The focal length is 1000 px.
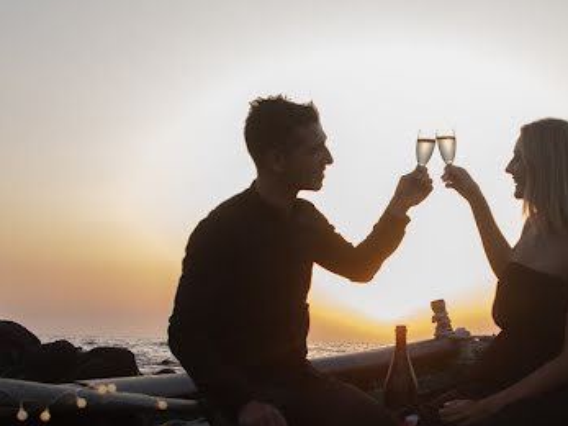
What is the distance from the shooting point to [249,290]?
4.22 metres

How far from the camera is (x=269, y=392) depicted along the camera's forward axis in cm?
417

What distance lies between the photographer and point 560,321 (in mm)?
4004

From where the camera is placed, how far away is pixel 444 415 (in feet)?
13.2

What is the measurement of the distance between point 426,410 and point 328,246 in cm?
96

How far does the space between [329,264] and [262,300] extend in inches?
28.3

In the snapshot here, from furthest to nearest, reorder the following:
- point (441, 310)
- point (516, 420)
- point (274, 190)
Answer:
1. point (441, 310)
2. point (274, 190)
3. point (516, 420)

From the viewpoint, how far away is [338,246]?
15.9ft

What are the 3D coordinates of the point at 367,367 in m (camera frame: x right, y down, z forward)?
(0.59, 1.09, 7.00)

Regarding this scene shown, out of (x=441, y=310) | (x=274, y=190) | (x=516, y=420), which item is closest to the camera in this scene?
(x=516, y=420)

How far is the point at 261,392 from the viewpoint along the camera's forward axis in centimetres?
414

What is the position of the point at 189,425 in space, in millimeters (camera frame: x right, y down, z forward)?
(-409, 922, 4375)

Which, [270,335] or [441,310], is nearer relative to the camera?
[270,335]

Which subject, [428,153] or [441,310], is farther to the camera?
[441,310]

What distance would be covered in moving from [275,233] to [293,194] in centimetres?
25

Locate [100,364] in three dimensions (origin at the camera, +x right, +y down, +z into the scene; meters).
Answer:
(-5.50, 4.65, 31.27)

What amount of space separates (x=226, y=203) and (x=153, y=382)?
41.7 inches

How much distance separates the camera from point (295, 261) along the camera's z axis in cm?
441

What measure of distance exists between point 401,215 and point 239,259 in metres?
1.10

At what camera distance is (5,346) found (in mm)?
41669

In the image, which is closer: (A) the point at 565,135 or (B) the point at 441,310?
(A) the point at 565,135

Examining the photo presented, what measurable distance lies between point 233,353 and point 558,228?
4.77 feet

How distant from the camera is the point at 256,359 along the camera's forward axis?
421cm
